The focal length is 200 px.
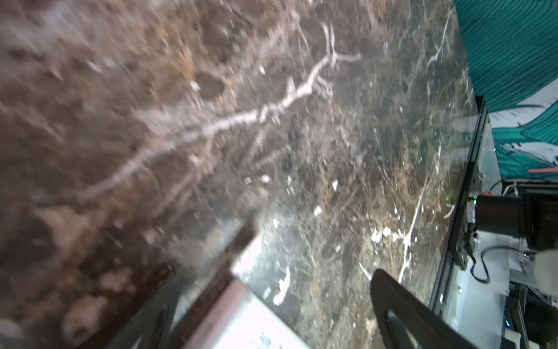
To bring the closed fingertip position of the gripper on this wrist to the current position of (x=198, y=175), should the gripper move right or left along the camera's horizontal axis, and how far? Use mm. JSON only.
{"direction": "left", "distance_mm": 40}

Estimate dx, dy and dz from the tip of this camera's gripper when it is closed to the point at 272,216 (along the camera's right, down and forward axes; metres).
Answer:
(0.000, -0.021, 0.038)

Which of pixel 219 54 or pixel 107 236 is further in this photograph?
pixel 219 54

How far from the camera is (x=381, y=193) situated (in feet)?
0.687

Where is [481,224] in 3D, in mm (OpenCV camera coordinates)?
(368, 92, 345)

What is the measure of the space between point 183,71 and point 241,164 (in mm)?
55

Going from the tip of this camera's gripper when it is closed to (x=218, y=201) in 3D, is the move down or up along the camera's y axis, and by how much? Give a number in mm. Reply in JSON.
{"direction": "up", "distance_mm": 33}

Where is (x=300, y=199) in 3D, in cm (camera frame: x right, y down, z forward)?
(2.0, 2.2, 14.6)

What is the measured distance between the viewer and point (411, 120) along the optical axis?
257 millimetres

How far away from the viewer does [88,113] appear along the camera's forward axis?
8.1 centimetres

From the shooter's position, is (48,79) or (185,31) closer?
(48,79)

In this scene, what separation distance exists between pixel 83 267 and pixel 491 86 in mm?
744

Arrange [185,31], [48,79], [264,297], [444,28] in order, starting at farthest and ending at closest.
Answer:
[444,28] > [264,297] > [185,31] > [48,79]

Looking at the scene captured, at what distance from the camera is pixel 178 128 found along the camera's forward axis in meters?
0.100

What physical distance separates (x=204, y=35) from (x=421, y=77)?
30.4cm

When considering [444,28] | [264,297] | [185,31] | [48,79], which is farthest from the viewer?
[444,28]

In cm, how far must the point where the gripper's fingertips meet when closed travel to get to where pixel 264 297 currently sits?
4.3

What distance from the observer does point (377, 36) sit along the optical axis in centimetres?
21.2

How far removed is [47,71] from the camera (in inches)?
2.95

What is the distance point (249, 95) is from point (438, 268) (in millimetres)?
369

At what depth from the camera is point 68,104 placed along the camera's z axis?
0.078 meters

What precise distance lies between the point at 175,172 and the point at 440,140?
1.269 ft

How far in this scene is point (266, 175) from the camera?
0.424 ft

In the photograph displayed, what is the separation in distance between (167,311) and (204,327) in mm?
30

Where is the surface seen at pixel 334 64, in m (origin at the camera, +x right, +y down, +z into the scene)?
(0.054, -0.085, 0.171)

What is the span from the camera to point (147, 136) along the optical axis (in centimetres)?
9.3

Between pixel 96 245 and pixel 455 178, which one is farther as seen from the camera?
pixel 455 178
